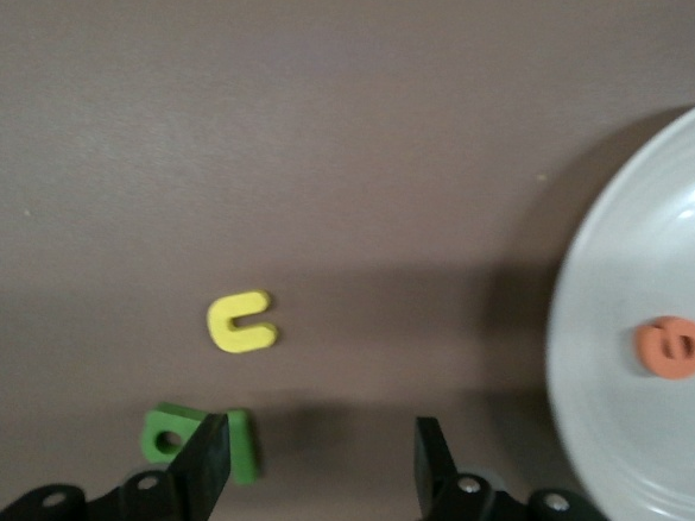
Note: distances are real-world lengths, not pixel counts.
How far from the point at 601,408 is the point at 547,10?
16.3 centimetres

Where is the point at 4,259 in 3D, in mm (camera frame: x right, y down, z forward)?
(-140, 0, 188)

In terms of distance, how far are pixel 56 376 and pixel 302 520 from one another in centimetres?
12.2

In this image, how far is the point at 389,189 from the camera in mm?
186

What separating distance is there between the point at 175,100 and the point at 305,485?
0.17 meters

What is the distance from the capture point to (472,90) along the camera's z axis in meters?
0.18

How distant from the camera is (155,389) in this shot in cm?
19.3

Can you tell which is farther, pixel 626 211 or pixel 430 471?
pixel 626 211

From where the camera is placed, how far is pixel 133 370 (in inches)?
7.58

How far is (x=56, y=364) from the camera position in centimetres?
19.2

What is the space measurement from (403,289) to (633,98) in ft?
0.40

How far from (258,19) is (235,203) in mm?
72

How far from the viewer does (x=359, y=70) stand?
0.599ft

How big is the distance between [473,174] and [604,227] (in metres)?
0.06

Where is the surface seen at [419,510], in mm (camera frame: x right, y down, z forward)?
(32, 110, 198)

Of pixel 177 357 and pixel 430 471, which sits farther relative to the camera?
pixel 177 357

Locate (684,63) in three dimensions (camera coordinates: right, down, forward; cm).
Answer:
(13.5, -7.9, 18.2)

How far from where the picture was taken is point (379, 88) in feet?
0.60

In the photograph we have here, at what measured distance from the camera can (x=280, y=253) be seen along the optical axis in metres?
0.19

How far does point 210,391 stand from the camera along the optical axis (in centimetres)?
19.3

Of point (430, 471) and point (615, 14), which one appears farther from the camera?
point (615, 14)
